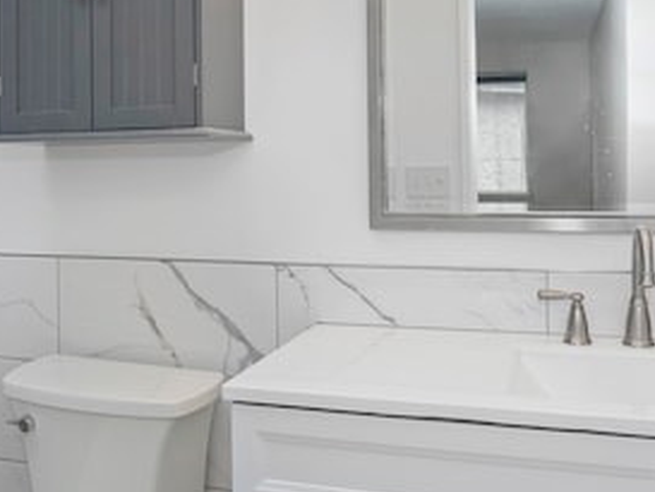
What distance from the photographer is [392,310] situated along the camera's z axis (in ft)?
5.33

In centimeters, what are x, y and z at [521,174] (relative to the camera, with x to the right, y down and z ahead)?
(38, -14, 153)

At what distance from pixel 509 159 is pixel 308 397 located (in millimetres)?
657

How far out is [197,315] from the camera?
1761mm

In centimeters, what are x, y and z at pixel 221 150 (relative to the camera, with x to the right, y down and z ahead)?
(-23, -21, 171)

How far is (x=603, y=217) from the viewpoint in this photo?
148 cm

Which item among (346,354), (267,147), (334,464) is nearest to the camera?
(334,464)

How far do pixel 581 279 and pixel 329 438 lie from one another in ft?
2.03

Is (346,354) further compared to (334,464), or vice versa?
(346,354)

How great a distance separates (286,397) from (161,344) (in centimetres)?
68

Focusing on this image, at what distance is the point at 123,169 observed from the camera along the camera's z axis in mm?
1786

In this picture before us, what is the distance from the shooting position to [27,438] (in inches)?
64.7

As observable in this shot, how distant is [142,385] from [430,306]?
0.60 meters

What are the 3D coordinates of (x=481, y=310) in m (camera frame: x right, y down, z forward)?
(0.30, 0.13, 1.57)

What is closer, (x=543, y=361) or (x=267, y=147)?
(x=543, y=361)

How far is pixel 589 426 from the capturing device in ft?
3.46

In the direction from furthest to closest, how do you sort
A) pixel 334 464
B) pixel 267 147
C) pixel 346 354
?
1. pixel 267 147
2. pixel 346 354
3. pixel 334 464

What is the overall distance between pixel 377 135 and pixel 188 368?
2.21 feet

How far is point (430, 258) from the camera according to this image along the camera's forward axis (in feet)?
5.23

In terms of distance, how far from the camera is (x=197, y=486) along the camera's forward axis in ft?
5.48

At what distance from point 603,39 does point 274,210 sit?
748mm

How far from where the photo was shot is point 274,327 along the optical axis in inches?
67.3

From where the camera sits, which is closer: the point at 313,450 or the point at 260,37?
the point at 313,450
